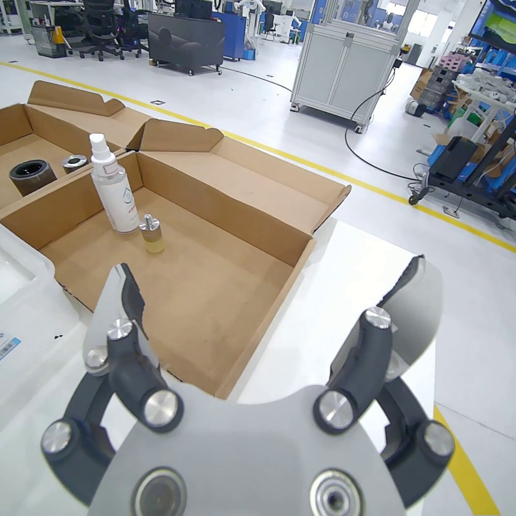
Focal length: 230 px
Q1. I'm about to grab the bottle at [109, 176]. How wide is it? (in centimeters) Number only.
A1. 4.1

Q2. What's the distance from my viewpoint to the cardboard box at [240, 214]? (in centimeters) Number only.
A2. 35.4

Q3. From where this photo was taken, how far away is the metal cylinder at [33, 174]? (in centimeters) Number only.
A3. 30.6

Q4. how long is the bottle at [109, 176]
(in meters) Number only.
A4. 0.139

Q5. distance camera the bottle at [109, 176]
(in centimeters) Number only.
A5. 28.2

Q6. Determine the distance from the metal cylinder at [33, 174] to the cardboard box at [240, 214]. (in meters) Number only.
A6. 0.289

